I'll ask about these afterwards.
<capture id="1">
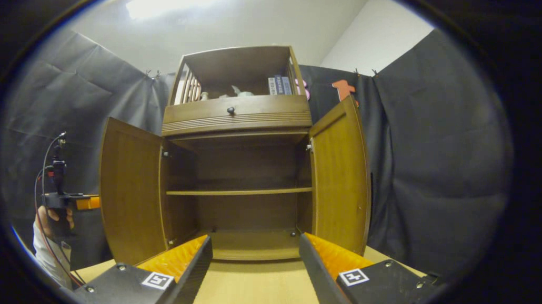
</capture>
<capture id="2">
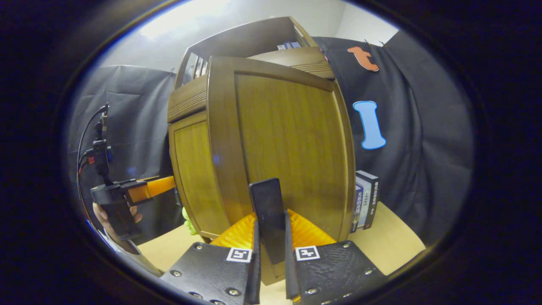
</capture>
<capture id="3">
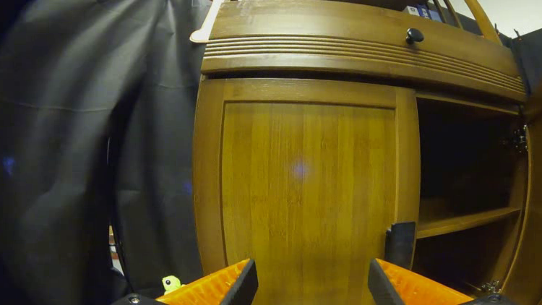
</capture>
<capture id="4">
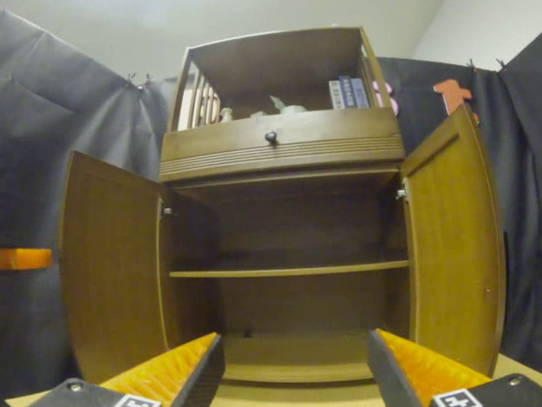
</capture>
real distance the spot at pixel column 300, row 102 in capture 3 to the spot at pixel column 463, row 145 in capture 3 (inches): 20.2
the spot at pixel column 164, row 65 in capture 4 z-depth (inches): 88.9
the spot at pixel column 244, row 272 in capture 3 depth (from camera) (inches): 4.9
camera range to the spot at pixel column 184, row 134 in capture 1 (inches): 22.3
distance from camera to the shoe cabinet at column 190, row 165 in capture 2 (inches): 15.2
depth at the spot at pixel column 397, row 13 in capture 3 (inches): 9.7
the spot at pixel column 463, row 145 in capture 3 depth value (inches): 17.7
